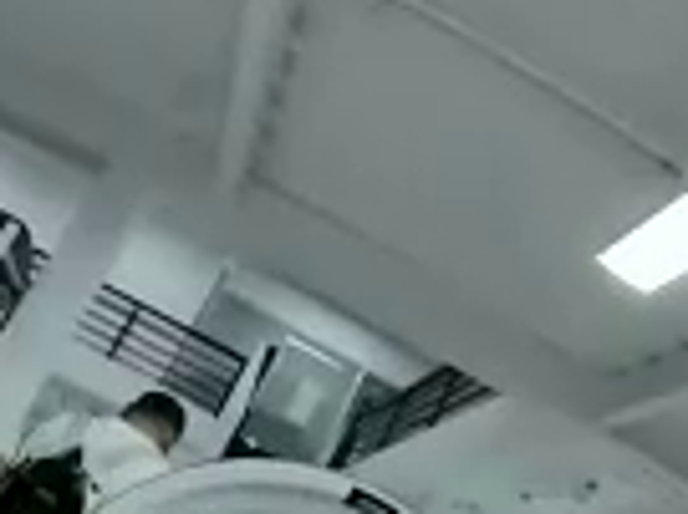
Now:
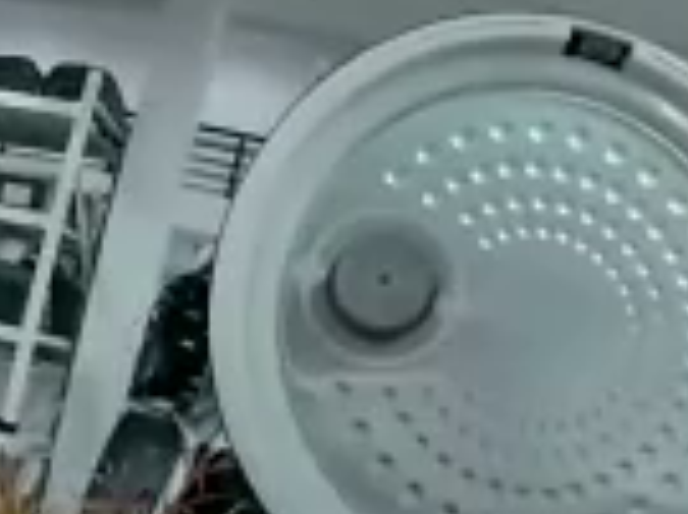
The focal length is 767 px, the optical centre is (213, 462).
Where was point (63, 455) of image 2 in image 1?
out of view
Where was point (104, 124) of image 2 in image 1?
[7, 273]
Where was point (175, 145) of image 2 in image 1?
[72, 303]
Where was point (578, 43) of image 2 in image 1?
[353, 499]
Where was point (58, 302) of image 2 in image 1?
out of view
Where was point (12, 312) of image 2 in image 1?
out of view
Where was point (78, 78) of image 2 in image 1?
out of view
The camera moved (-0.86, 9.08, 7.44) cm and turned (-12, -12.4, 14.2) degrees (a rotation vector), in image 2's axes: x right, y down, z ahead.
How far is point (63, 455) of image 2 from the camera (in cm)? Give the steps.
Match in image 1: out of view, so can't triangulate
Depth: about 307.6 cm
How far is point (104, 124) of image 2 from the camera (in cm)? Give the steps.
Match in image 1: (7, 273)
Lens distortion: too large to triangulate
Depth: about 276.8 cm
